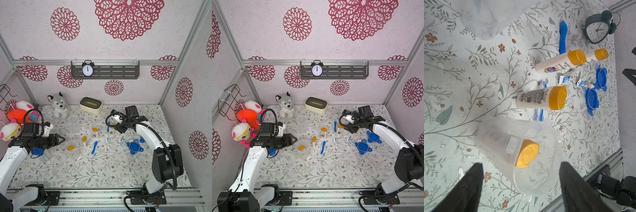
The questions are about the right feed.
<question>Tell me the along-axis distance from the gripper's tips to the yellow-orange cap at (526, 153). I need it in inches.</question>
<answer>1.9</answer>
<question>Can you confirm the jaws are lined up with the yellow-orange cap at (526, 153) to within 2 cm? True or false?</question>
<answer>False.</answer>
